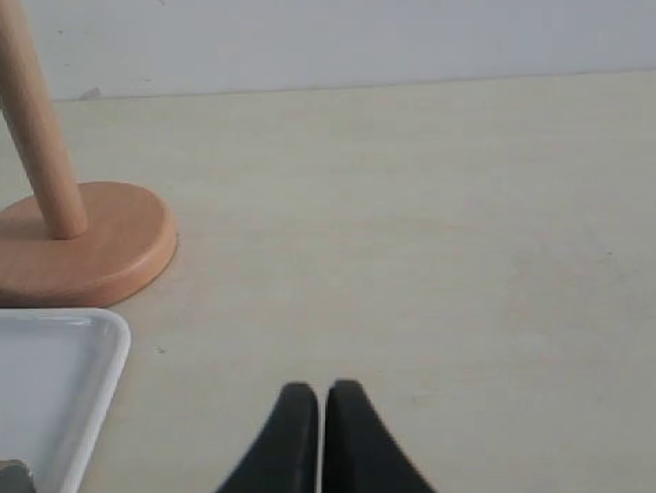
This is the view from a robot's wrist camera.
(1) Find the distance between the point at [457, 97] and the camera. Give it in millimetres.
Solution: Around 635 mm.
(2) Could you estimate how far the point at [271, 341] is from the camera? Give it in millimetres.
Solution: Around 380 mm.
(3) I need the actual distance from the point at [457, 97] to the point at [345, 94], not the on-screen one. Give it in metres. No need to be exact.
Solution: Around 0.10 m.
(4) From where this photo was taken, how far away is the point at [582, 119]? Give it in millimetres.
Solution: Around 582 mm.
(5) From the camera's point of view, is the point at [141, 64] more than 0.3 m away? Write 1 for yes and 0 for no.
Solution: 1
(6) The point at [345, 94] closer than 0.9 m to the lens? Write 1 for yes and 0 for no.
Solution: 1
